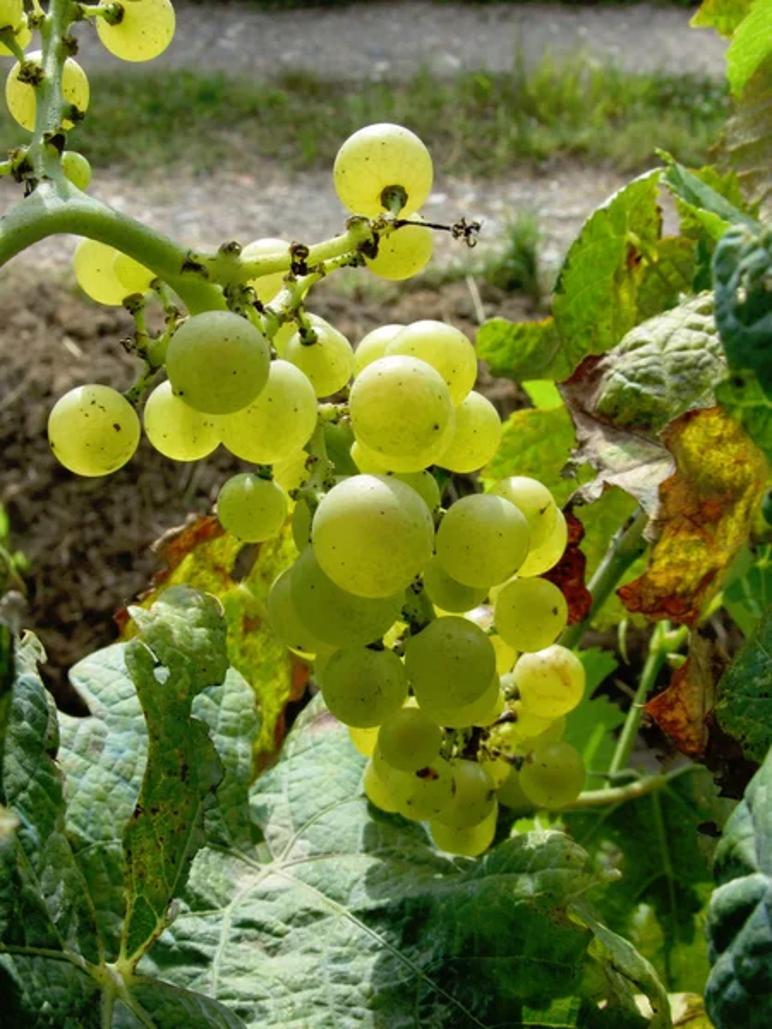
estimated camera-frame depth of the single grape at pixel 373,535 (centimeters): 25.2
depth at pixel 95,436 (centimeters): 28.3
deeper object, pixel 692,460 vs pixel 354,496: pixel 692,460
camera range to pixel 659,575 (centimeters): 31.2
